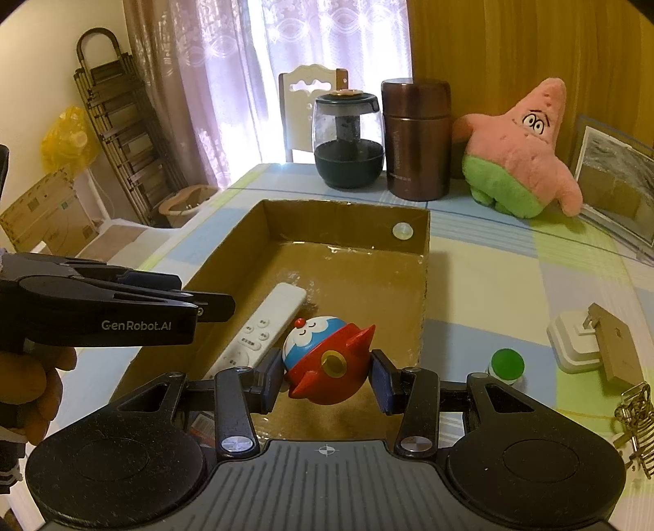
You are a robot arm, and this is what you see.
Compute the depth of pixel (81, 297) in camera coordinates.
[A] 13.0 cm
[B] 27.0 cm
[C] 9.0 cm
[D] 18.8 cm
[C] 9.0 cm
What's the z-distance of pixel (431, 354) from the camera?
[A] 26.5 cm
[B] 6.1 cm
[C] 12.7 cm
[A] 26.5 cm
camera to pixel (496, 512) distance pls
[A] 14.3 cm
[B] 1.7 cm
[C] 3.4 cm
[D] 7.0 cm
[C] 3.4 cm
please estimate depth for pixel (73, 317)
[A] 58.3 cm
[B] 16.4 cm
[C] 30.9 cm
[D] 8.7 cm
[D] 8.7 cm
Pixel (384, 98) — depth?
[A] 78.5 cm
[B] 40.3 cm
[B] 40.3 cm
For this image, is the camera closer to pixel (118, 288) or not, when compared with pixel (84, 228)?
[A] Yes
[B] No
[A] Yes
